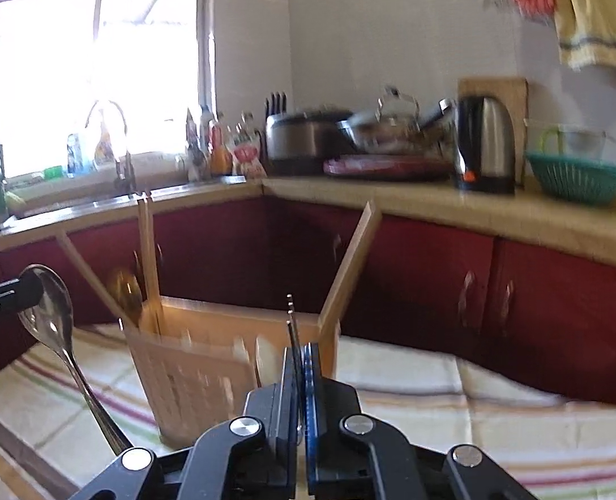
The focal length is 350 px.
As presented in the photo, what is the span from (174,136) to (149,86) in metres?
0.275

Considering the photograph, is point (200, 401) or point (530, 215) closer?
point (200, 401)

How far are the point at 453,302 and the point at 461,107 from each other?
0.403 m

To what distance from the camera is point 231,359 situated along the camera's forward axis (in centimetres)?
23.0

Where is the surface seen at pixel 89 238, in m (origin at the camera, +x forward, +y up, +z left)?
(0.737, 0.035, 0.538)

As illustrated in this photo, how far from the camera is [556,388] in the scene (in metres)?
0.470

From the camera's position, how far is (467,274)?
581 mm

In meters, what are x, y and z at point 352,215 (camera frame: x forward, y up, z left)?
(0.788, 0.079, -0.101)

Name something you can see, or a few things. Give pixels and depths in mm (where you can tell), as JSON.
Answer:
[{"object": "striped cloth", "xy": [536, 451], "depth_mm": 260}, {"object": "beige utensil holder", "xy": [219, 378], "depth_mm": 240}, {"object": "silver fork", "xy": [291, 321]}, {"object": "gold spoon", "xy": [127, 290], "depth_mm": 271}]

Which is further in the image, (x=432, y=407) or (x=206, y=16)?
(x=206, y=16)

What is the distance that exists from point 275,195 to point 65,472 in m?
0.875

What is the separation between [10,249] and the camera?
0.598 m

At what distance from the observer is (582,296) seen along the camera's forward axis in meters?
0.423

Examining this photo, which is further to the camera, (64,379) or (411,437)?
(64,379)

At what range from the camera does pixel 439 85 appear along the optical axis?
3.579 feet

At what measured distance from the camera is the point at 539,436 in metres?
0.278

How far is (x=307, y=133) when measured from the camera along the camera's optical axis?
1085 millimetres

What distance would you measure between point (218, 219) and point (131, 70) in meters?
0.964
